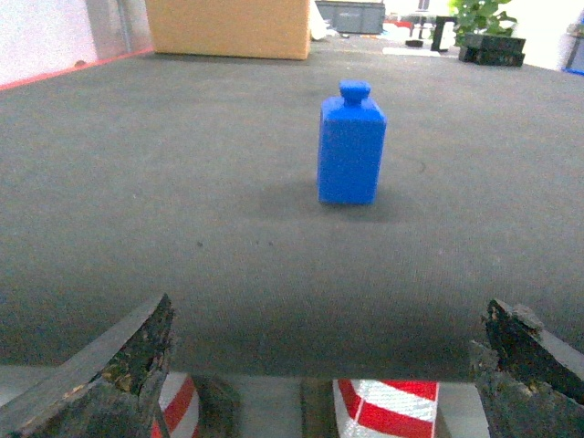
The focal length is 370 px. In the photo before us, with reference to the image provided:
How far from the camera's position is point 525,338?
82 mm

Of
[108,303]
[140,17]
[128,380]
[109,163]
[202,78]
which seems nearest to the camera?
[128,380]

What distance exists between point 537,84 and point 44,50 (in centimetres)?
110.3

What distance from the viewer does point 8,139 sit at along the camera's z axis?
407mm

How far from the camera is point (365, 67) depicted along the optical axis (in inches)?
38.89

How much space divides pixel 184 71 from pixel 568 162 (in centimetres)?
76.2

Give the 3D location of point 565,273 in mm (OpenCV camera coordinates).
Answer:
(170, 29, 236)

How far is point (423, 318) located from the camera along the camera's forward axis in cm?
21.6

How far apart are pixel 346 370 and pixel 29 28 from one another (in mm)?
901

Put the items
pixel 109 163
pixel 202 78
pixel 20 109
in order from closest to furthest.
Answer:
pixel 109 163 < pixel 20 109 < pixel 202 78

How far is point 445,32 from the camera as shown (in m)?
1.480

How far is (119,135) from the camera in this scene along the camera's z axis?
429 mm

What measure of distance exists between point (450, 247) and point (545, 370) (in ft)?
0.605

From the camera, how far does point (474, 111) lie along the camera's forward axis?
1.959 ft

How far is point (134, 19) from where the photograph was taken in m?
1.144

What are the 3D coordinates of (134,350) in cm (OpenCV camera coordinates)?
(-3.6, 2.7, 7.9)

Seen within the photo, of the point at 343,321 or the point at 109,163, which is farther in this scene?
the point at 109,163

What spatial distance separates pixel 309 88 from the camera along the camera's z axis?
0.715 metres

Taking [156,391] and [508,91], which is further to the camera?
[508,91]

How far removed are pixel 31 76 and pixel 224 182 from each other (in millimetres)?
685

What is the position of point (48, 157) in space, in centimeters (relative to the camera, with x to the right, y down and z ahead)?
(-25.0, -7.0, 36.4)

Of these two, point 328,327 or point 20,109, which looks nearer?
point 328,327

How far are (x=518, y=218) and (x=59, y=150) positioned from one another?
0.439 metres
